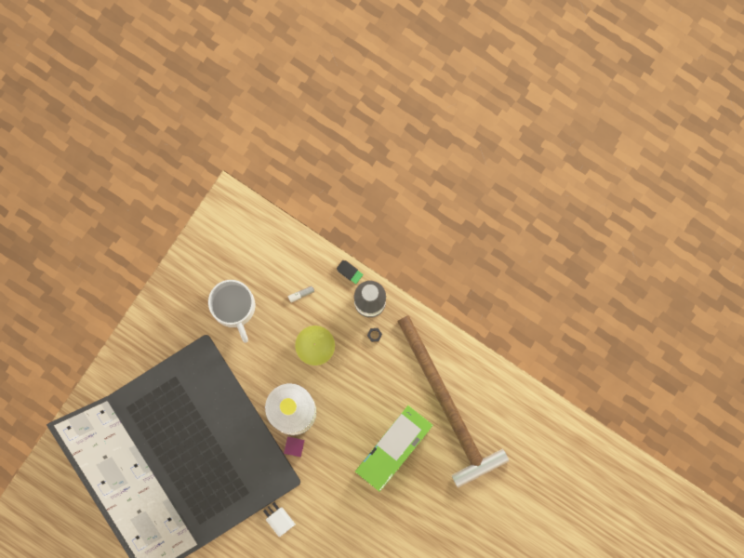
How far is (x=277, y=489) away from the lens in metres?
4.818

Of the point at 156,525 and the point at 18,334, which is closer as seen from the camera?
the point at 156,525

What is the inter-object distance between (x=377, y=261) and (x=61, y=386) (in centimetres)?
74.1

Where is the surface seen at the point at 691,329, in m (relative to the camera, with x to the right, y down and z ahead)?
(0.699, 0.111, 5.569)

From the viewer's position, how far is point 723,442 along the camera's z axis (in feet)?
18.203

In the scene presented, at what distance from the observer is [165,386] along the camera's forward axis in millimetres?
4833

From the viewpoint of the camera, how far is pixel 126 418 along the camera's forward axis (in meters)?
4.829

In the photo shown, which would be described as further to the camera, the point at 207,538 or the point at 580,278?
the point at 580,278

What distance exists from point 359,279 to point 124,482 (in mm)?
589

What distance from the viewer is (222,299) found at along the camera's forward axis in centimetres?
485.6

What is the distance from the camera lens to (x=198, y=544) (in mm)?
4805

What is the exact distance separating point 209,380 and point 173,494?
22.5cm

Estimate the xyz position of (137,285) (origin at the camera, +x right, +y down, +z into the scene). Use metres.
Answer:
(-0.515, 0.013, 5.576)

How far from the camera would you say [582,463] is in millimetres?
4834

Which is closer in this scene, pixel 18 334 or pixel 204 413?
pixel 204 413

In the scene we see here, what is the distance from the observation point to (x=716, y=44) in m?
5.622

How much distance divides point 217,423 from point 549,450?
2.077 feet

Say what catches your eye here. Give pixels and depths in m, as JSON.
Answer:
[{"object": "hammer", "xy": [451, 412], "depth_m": 4.817}, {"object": "block", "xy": [294, 446], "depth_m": 4.804}]
